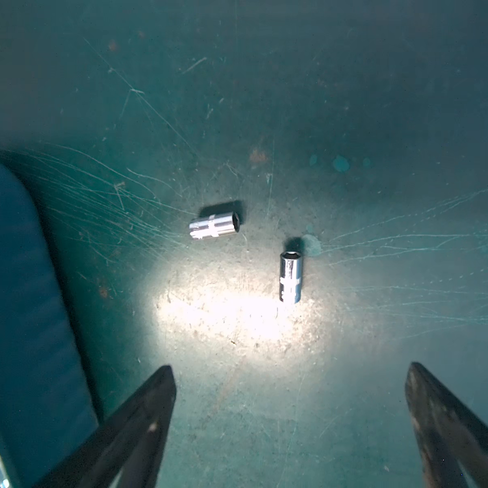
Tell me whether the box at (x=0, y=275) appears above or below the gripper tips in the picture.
above

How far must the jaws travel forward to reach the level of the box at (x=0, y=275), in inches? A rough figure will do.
approx. 2 inches

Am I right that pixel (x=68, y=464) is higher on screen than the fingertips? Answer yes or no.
no

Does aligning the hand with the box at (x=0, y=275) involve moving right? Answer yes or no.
no

